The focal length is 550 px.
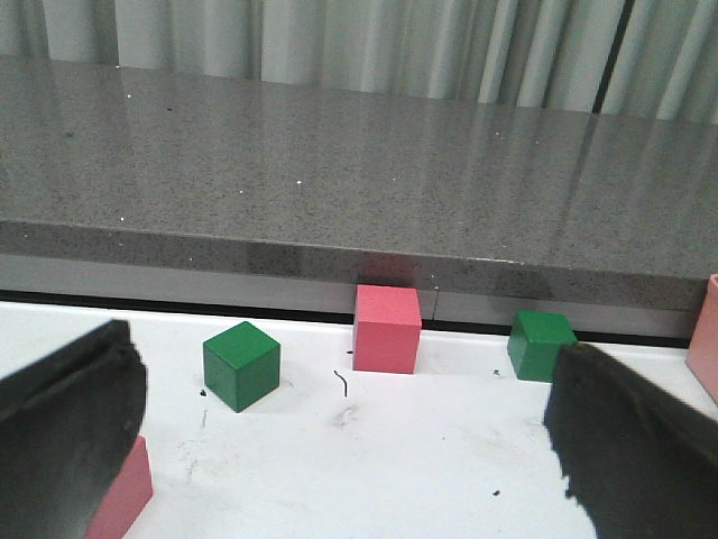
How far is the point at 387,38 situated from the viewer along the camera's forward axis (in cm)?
103.8

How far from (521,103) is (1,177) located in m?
0.89

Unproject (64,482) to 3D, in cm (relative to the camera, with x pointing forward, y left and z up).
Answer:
(7.6, 4.0, -3.2)

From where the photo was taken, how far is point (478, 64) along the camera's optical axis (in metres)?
1.07

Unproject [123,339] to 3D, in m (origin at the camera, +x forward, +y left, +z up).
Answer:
(0.085, 0.036, -0.015)

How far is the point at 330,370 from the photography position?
519mm

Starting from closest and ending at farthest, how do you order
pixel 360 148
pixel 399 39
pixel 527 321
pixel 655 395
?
pixel 655 395 → pixel 527 321 → pixel 360 148 → pixel 399 39

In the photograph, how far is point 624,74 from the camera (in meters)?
1.07

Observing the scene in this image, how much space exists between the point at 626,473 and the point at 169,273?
53.1 centimetres

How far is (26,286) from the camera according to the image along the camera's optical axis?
0.57m

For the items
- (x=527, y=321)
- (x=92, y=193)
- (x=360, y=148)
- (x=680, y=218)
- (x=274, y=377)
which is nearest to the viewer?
(x=274, y=377)

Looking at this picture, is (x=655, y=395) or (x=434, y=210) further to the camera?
(x=434, y=210)

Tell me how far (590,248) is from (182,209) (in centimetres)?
42.8

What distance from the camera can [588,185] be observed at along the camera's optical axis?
73.7cm

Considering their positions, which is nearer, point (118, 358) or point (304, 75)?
point (118, 358)

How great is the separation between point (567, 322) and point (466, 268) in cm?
10.9

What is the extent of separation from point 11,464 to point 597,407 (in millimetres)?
80

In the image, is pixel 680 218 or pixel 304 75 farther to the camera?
pixel 304 75

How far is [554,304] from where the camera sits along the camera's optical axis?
567 millimetres

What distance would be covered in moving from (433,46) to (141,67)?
55.9 cm

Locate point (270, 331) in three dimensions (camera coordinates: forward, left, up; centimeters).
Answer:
(56.0, 9.1, -8.9)

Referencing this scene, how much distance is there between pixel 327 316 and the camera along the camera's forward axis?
58.8 centimetres

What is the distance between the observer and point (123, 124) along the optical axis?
2.556 ft
